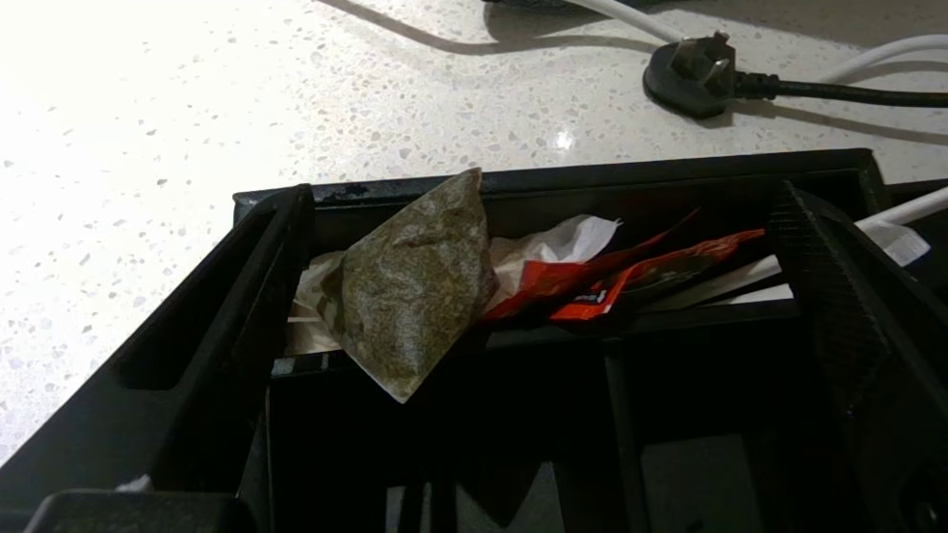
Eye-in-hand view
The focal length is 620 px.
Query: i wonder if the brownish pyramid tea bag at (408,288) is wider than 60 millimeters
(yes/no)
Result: No
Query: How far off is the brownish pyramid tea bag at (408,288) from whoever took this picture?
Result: About 5.0 inches from the camera.
